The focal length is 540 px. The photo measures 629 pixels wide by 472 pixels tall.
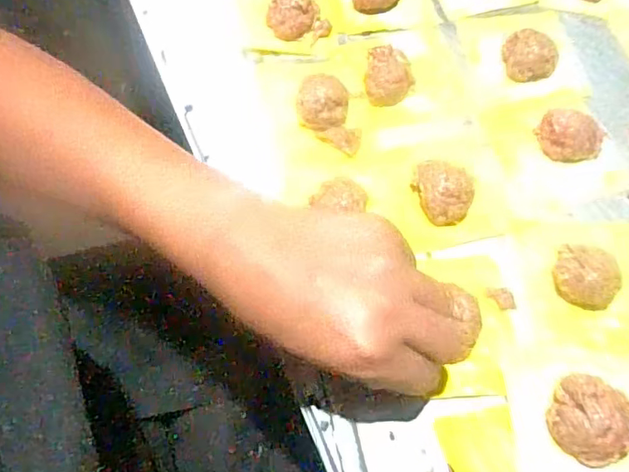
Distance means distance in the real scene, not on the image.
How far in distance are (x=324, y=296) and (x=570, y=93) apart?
0.256m

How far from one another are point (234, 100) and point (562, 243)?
221 mm

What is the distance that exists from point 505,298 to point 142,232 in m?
0.206

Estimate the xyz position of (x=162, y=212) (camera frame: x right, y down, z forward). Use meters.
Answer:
(-0.076, -0.012, 0.262)

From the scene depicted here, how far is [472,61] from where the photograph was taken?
39.5 centimetres

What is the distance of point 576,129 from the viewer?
35.3cm

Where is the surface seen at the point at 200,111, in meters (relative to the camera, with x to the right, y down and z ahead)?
(-0.077, -0.084, 0.355)

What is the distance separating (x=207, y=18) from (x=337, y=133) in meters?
0.137

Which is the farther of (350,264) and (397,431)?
(397,431)

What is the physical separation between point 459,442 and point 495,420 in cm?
2.3

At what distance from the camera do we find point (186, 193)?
10.40 inches

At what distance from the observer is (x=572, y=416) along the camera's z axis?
0.291m

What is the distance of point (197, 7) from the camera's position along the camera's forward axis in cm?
38.9

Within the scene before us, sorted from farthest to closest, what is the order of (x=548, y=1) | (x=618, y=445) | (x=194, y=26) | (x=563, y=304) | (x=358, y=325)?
(x=548, y=1) > (x=194, y=26) > (x=563, y=304) > (x=618, y=445) > (x=358, y=325)

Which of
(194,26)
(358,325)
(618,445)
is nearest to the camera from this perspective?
(358,325)

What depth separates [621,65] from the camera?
41.0 centimetres

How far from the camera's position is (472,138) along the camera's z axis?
366 mm

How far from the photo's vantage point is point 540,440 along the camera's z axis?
0.298 metres

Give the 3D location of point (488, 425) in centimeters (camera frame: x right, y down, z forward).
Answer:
(8.7, 9.7, 29.6)

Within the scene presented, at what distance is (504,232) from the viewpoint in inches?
13.44

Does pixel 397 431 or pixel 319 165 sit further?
pixel 319 165

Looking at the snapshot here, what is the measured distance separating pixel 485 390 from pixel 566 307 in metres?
0.071

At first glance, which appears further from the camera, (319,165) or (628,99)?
(628,99)
